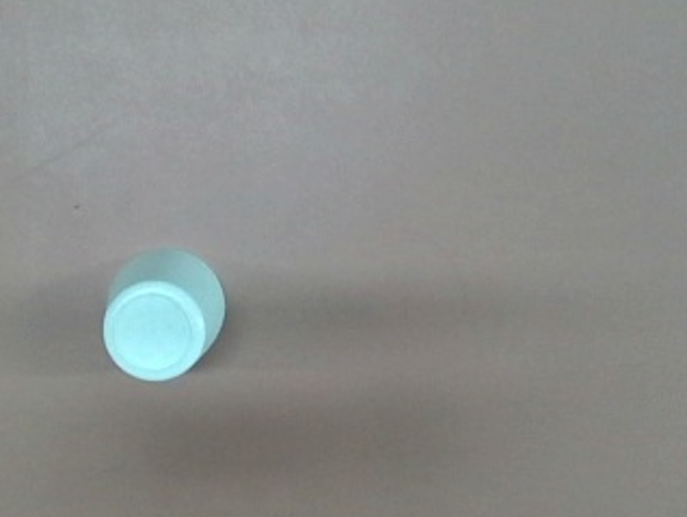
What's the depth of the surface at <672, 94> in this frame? 55.8 cm
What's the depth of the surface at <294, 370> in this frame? 54.9 cm
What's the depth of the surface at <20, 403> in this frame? 52.7 cm
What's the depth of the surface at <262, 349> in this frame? 54.4 cm
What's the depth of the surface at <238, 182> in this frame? 52.9 cm
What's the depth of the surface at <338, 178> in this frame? 53.7 cm
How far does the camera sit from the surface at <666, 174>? 56.4 cm
